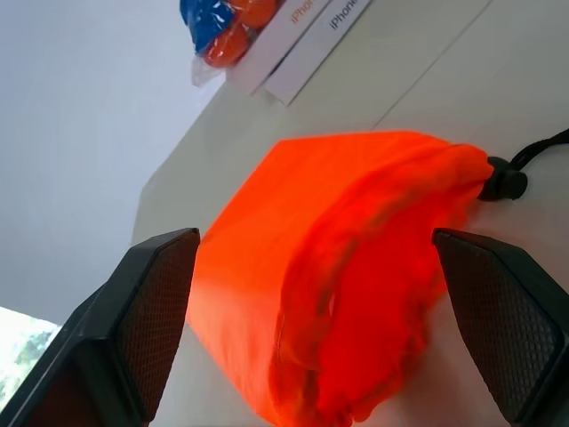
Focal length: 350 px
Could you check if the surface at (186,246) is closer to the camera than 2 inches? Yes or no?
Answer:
No.
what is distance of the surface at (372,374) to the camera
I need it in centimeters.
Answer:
About 12 centimeters.
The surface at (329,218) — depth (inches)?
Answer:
About 4 inches.
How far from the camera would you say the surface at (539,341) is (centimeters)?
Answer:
About 6 centimeters.
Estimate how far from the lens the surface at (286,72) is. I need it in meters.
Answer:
About 0.35 meters.
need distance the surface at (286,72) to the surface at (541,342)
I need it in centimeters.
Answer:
About 34 centimeters.
